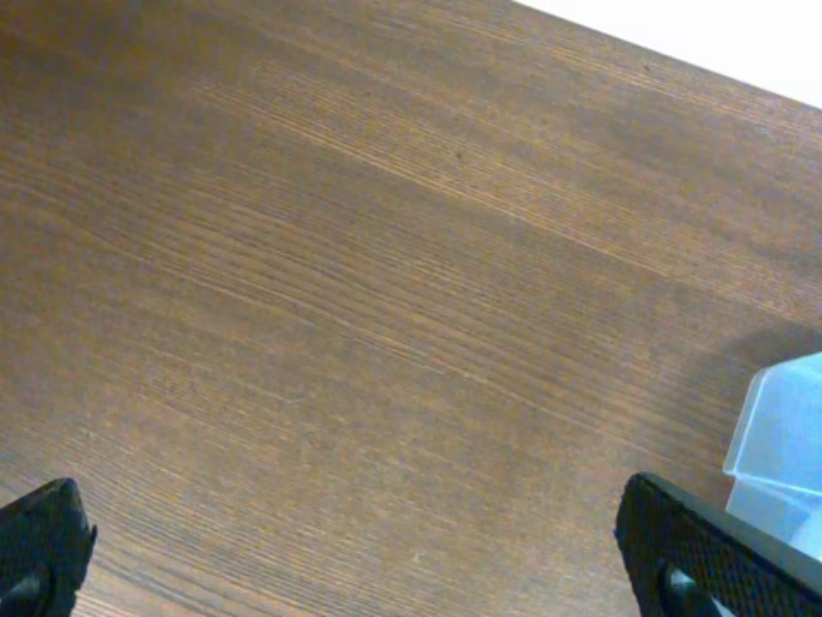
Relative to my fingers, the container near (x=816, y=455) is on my right.
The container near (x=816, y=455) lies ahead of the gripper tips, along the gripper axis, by 16.9 centimetres.
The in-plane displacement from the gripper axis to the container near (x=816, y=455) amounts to 25.4 centimetres right and 13.5 centimetres down.
